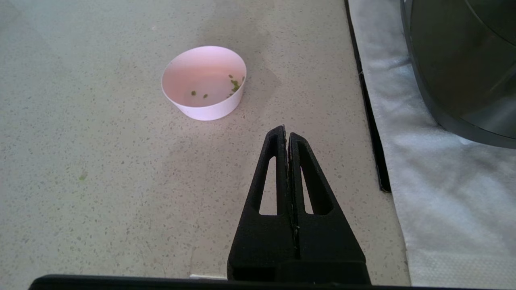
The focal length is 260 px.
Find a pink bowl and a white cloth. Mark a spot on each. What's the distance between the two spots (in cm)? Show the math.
Pink bowl: pixel (203, 79), depth ≈ 40.5 cm
White cloth: pixel (452, 173), depth ≈ 31.5 cm
Gap in the image plane ≈ 34.9 cm
Depth gap = 40.5 − 31.5 = 9.0 cm
Straight-line distance = √(gap in the image plane² + depth gap²) = √(34.9² + 9.0²) = 36.0 cm
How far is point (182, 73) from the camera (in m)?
0.392
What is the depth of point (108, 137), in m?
0.364
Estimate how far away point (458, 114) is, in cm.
28.1
